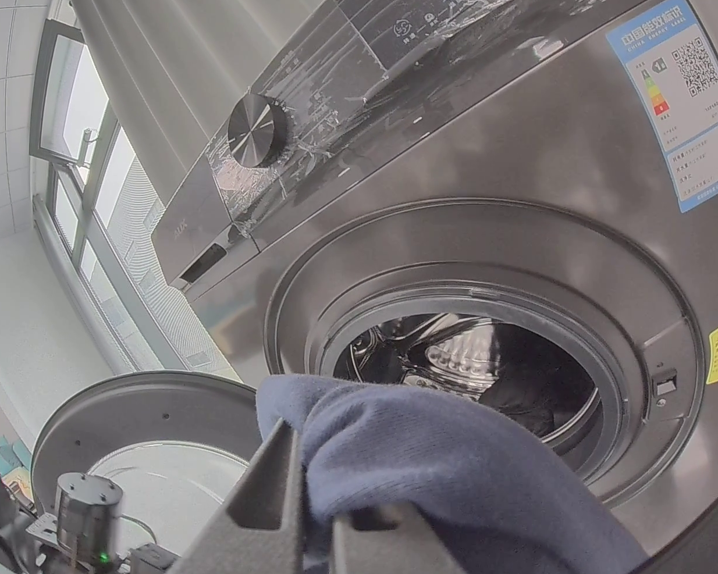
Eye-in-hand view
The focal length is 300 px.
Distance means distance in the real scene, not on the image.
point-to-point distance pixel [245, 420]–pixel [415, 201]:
31.7cm
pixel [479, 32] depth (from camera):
12.8cm
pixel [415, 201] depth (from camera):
20.0cm
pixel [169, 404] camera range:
30.4cm
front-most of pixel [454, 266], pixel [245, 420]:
pixel [454, 266]
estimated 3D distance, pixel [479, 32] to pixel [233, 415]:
42.3cm
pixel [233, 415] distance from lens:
33.5cm
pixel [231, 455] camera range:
33.3cm
